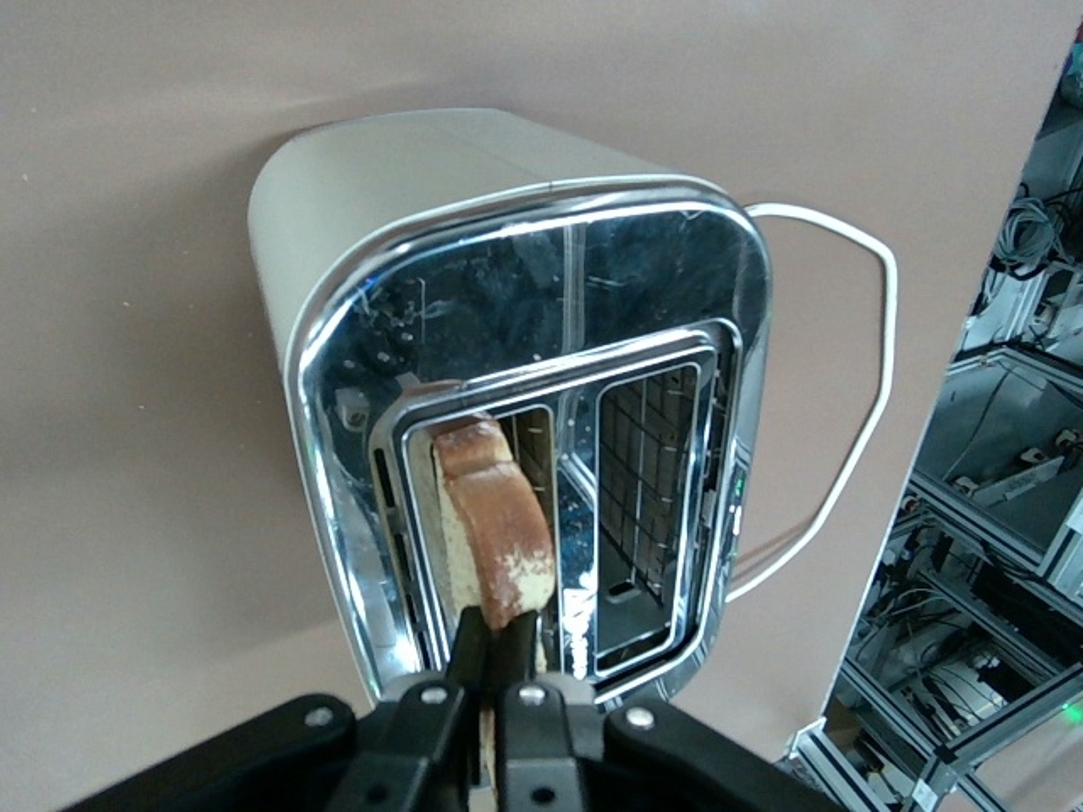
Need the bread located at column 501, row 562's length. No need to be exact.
Best guess, 5 centimeters.
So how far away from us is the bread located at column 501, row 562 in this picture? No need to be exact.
Around 15 centimeters.
